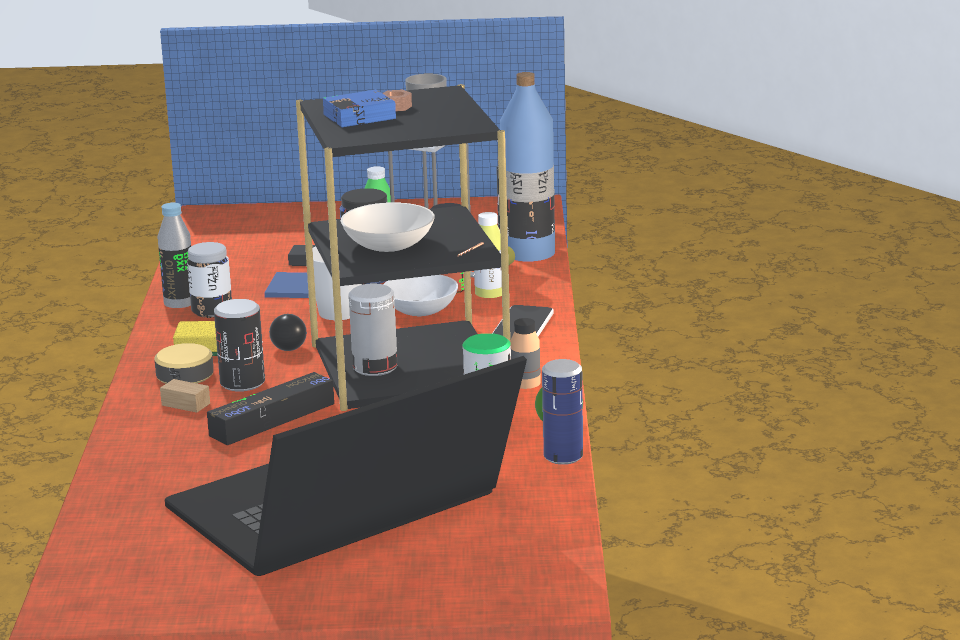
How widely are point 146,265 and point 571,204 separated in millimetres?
1258

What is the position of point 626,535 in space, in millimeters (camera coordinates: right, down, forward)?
(297, 436, 4180)

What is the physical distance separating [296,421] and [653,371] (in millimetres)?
2135

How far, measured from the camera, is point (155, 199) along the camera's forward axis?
6.213m

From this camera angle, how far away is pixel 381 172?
3.484 metres

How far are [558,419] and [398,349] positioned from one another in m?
0.446

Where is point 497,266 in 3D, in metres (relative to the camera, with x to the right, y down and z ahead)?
(0.025, -0.075, 2.911)

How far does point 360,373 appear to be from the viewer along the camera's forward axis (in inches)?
118.72

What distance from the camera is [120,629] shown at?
2.393 metres

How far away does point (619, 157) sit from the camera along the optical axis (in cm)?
645.7

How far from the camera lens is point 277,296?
334.2 centimetres

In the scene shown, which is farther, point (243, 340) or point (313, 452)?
point (243, 340)

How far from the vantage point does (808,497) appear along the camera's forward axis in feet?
14.138

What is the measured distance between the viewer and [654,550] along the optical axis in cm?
411.9

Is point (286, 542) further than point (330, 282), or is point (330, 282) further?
point (330, 282)

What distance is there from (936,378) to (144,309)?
222.8cm

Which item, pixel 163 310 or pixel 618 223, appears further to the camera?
pixel 618 223
